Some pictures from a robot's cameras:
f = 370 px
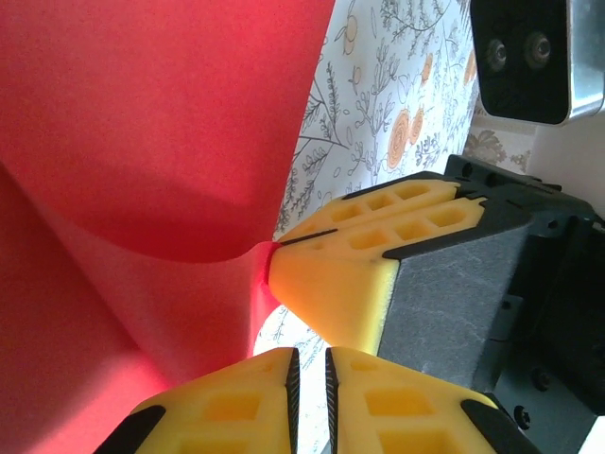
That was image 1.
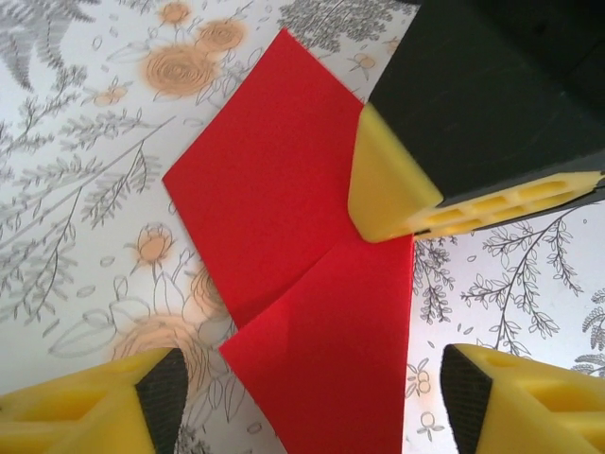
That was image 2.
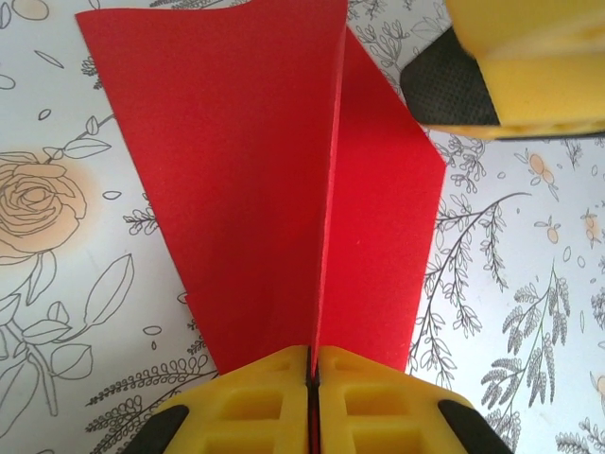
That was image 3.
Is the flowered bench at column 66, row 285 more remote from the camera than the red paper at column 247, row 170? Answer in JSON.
{"result": false}
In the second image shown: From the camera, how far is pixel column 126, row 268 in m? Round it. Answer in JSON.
{"result_m": 0.17}
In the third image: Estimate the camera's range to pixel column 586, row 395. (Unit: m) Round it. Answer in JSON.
{"result_m": 0.16}
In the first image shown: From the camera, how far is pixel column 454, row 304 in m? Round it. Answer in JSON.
{"result_m": 0.10}
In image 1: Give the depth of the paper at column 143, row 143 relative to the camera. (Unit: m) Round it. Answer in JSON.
{"result_m": 0.08}
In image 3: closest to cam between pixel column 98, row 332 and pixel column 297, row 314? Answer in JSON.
{"result": "pixel column 98, row 332"}
